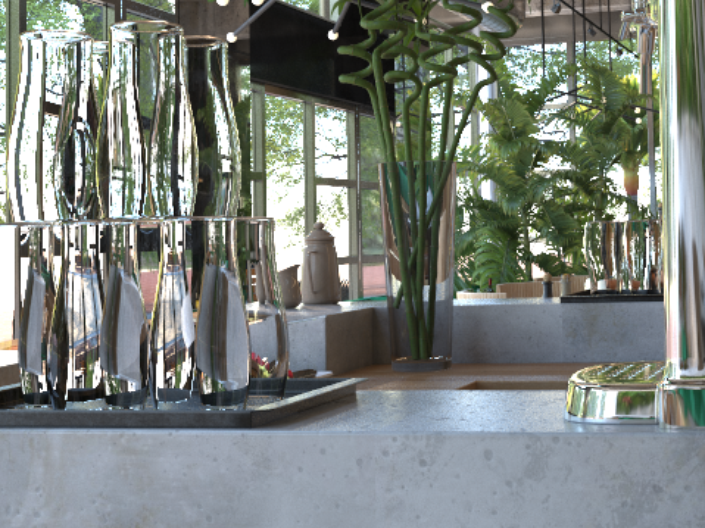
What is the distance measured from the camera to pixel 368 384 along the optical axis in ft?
9.98

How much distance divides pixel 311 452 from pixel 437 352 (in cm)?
198

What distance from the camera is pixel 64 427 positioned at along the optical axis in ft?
4.59

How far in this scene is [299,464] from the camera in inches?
50.8

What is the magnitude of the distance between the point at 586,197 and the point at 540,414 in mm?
11381

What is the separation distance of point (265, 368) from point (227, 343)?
0.39 feet

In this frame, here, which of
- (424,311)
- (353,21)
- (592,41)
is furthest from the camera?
(592,41)

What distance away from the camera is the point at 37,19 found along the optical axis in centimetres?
779

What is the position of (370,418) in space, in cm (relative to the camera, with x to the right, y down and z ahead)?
(2, 16, 135)

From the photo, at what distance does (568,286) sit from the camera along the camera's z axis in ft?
12.6

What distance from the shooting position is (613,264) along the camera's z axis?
3351 millimetres

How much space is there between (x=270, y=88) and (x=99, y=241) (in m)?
9.17

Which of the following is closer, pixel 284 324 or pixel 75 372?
pixel 75 372

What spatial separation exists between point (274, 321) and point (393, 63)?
10.7m

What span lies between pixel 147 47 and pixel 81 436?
40cm

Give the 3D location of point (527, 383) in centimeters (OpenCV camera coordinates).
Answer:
(40, 27, 297)

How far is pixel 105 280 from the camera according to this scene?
143 centimetres

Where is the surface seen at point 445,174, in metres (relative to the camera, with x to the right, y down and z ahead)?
(0.23, -0.22, 3.23)

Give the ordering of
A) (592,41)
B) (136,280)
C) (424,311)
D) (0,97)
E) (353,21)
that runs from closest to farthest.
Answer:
(136,280), (424,311), (0,97), (353,21), (592,41)

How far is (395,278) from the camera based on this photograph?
325 cm

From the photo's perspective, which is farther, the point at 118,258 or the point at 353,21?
the point at 353,21

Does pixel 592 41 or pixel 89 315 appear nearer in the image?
pixel 89 315

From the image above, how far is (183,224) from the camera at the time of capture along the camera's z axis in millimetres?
1380
